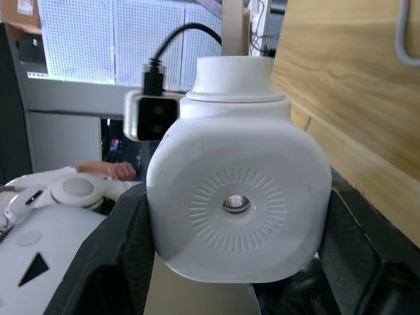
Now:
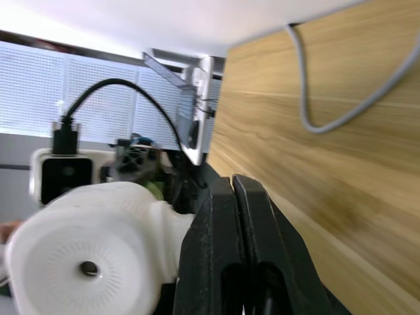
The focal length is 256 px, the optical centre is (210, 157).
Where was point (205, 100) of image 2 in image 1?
[262, 37]
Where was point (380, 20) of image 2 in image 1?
out of view
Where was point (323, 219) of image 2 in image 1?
[413, 168]
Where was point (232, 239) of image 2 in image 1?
on the gripper
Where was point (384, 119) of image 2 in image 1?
out of view
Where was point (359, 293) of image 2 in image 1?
out of view
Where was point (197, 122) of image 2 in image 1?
hidden
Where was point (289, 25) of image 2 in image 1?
out of view
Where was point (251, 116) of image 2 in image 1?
[322, 51]
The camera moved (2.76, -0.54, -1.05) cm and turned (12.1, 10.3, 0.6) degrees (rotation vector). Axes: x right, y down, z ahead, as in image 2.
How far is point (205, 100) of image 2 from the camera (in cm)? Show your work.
Match in image 1: (262, 37)
Lens distortion: small
Corrected for the turn = (262, 37) rotated by (-12.1, -10.3, -0.6) degrees = (212, 99)
Parallax in x = 212 - 205 = 7 px, too small to triangulate
Depth ≈ 87.2 cm
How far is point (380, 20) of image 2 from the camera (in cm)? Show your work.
Match in image 1: out of view, so can't triangulate
Depth ≈ 24.3 cm
